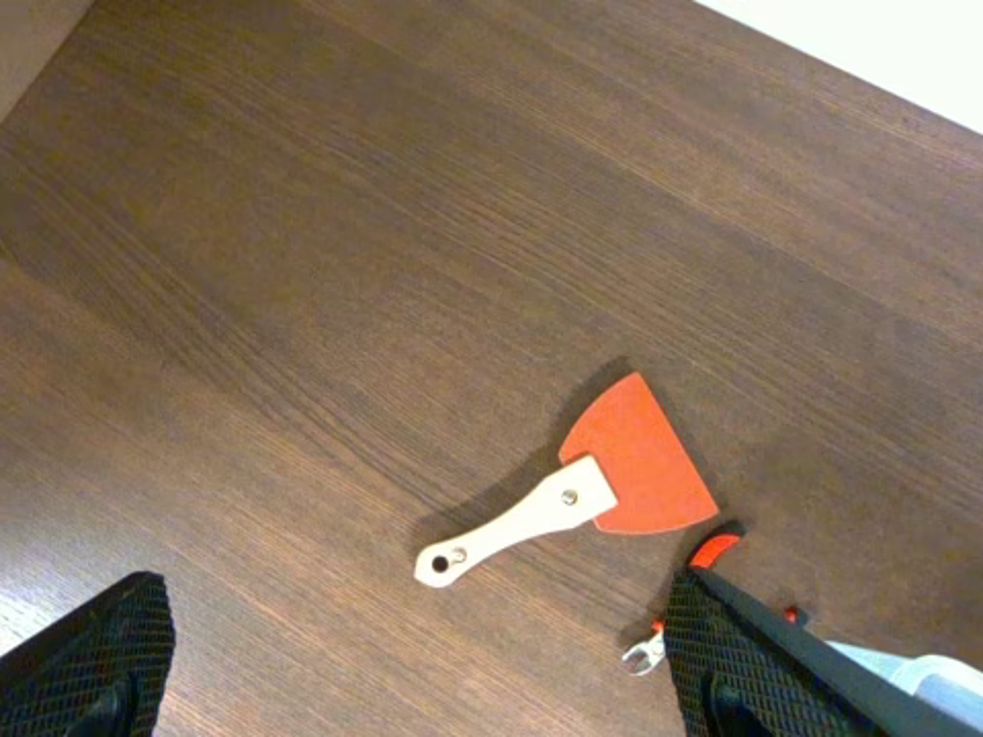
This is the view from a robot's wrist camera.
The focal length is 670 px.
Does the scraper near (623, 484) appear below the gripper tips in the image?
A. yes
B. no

B

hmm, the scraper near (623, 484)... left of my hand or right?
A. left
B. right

B

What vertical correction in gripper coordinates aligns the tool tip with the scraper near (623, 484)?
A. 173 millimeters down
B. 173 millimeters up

A

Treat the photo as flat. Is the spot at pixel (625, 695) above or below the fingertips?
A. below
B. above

A

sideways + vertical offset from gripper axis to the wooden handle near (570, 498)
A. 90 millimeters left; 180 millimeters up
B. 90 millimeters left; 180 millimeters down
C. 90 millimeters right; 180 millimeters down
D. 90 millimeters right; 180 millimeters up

C

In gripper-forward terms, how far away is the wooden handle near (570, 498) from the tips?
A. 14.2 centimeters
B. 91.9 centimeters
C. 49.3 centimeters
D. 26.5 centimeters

D

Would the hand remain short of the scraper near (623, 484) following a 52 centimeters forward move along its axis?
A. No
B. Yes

A

